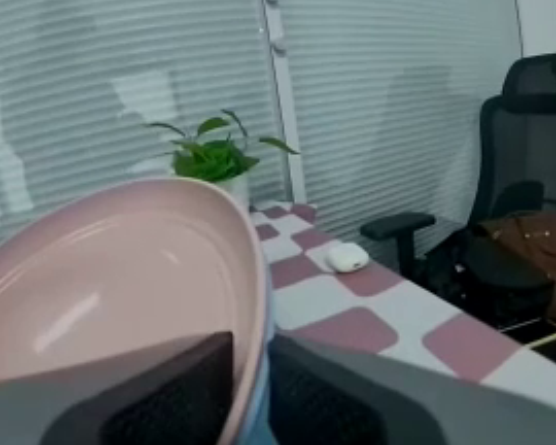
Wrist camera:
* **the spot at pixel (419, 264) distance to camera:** 32.0 in
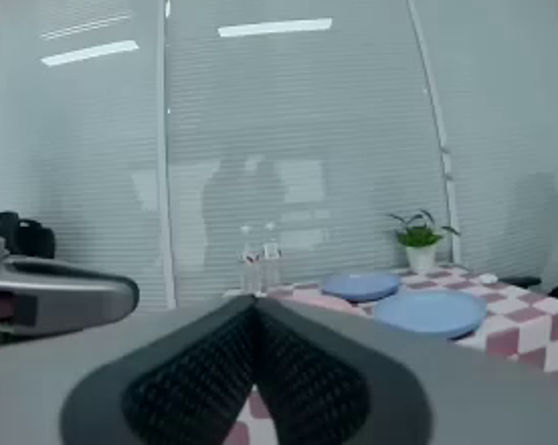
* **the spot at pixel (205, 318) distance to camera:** 4.1 in
